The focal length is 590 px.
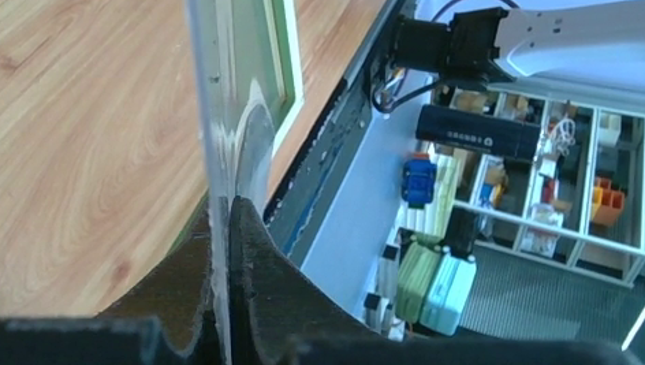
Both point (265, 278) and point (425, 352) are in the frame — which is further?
point (265, 278)

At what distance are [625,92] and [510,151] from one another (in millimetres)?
189

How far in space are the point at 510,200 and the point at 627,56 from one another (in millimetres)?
3630

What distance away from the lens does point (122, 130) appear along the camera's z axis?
279 mm

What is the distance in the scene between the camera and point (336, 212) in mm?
702

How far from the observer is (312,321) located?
0.077 metres

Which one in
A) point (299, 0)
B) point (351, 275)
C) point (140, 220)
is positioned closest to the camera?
point (140, 220)

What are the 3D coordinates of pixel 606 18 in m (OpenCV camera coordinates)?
(0.270, -0.160, 0.604)

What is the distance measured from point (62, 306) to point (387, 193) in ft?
2.468

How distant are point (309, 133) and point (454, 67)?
236mm

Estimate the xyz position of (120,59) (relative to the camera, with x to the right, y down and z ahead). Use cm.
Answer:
(-9.4, -5.7, 26.3)

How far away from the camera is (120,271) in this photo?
0.309m

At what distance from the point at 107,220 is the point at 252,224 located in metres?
0.189

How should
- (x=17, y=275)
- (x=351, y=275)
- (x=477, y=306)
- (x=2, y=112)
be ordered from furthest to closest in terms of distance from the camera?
(x=477, y=306) → (x=351, y=275) → (x=17, y=275) → (x=2, y=112)

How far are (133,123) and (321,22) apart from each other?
26.7cm

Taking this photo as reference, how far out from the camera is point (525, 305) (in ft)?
13.187

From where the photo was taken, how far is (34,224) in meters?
0.236

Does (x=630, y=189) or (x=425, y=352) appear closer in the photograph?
(x=425, y=352)

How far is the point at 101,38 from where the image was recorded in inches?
9.71

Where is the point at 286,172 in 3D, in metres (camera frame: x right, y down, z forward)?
(-0.034, -0.009, 0.528)

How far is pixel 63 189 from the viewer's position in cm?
24.8

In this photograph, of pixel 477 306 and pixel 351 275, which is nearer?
pixel 351 275

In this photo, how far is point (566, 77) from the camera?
96.7 cm
